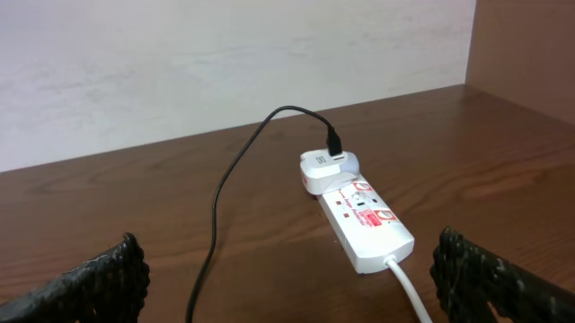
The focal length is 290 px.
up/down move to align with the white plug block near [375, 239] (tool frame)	11.5 centimeters down.
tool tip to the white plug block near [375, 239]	21.0 centimeters.
